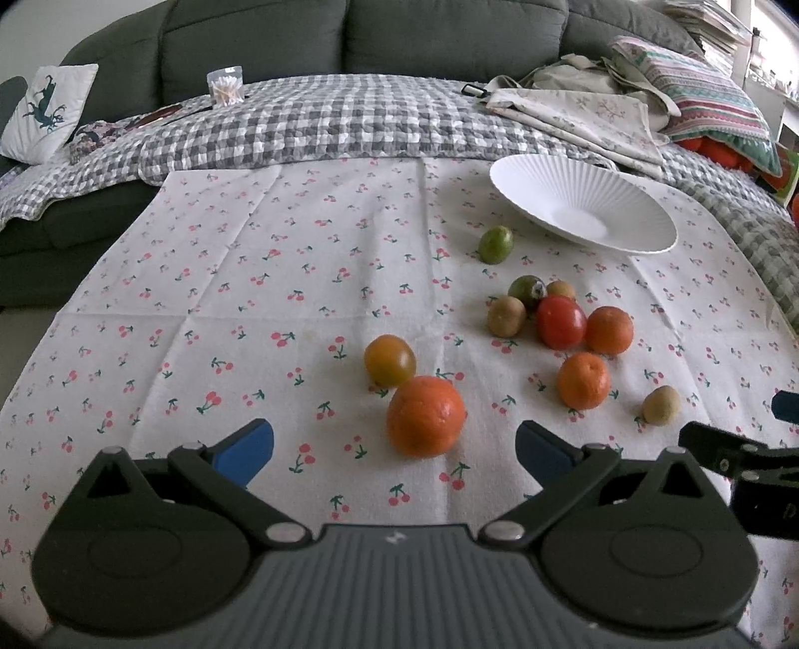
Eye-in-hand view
<question>Would you mind estimating how wide the green fruit located at <495, 246> is? (Unit: mm) Use a full sentence.</question>
<answer>To fit around the green fruit located at <495, 246>, the fingers should spread 27 mm.</answer>
<question>Is the orange fruit located at <425, 415> small enough across to fit a 56 mm opening?</question>
<answer>yes</answer>
<question>How far does the green fruit located at <495, 246> lie from the point of view of this shot? (Unit: mm) Use a full sentence.</question>
<answer>The depth at the green fruit located at <495, 246> is 299 mm.</answer>
